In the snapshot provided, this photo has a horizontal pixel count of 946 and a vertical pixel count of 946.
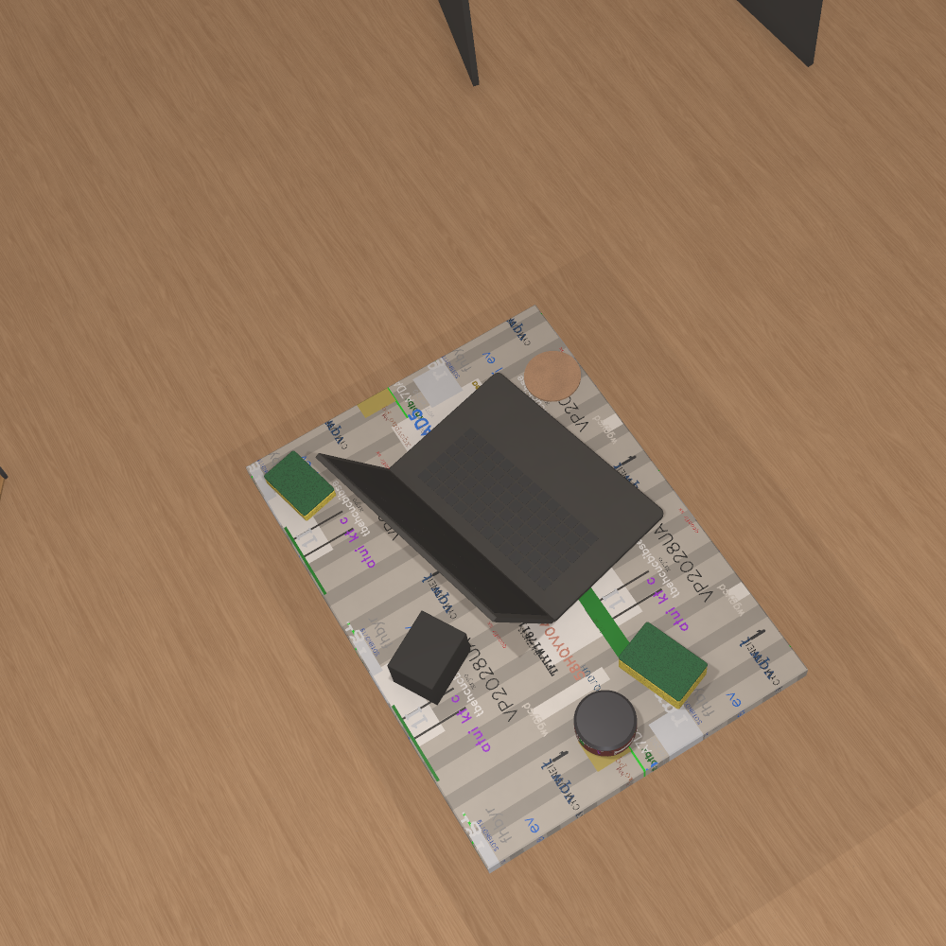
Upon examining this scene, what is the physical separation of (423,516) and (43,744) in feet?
3.407

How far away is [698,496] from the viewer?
9.809 ft

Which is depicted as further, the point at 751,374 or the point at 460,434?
the point at 751,374

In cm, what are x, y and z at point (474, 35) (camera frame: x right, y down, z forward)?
(0.3, -96.4, 352.7)

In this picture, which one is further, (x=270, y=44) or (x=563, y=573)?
(x=270, y=44)

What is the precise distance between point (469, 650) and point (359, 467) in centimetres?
29.9

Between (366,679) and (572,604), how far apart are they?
73.3 cm

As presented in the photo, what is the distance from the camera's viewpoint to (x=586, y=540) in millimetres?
2292

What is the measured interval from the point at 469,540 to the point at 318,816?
739mm

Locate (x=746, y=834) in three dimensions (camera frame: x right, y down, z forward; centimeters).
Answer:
(46.3, 61.2, 270.6)

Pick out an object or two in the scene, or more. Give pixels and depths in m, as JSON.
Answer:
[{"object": "sponge", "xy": [662, 665], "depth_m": 2.171}, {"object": "coaster", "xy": [552, 376], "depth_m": 2.426}]

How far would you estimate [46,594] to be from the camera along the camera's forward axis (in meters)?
3.018

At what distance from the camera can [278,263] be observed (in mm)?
3305

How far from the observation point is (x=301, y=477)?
2364 millimetres

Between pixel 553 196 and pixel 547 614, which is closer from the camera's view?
pixel 547 614

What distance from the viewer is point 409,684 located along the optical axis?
2199 millimetres

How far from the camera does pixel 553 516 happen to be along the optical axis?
2.312m

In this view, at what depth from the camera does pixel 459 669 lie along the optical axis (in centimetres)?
223.5
